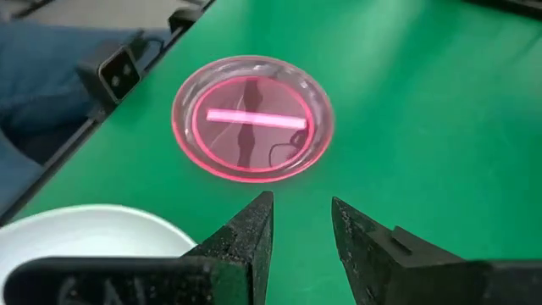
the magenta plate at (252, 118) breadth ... 156 mm
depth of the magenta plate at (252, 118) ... 280 mm
